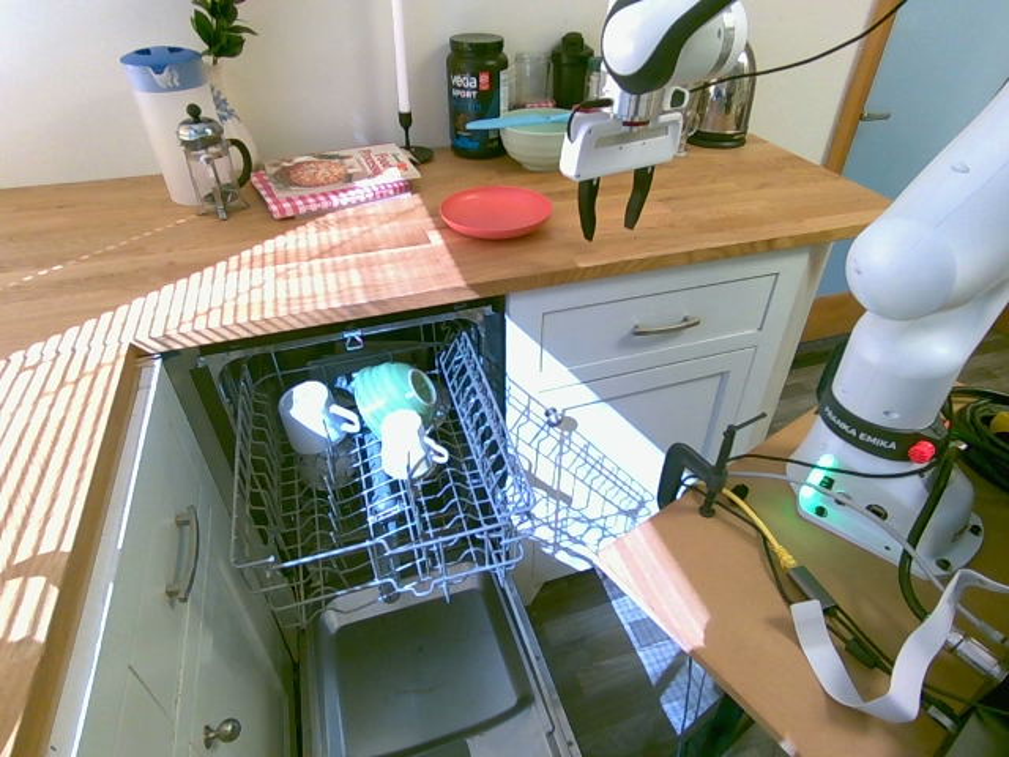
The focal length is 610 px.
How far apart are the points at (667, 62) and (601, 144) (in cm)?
18.1
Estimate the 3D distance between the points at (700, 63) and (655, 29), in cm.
8.3
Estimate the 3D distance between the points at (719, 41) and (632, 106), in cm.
13.3
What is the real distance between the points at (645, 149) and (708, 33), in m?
0.21
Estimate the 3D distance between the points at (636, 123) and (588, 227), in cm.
14.9
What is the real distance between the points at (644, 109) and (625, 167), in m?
0.09
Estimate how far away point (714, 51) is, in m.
0.66
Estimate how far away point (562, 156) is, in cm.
79.9
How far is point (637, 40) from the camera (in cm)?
61.6
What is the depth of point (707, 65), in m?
0.67
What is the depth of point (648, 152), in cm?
84.9
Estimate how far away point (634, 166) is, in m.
0.85
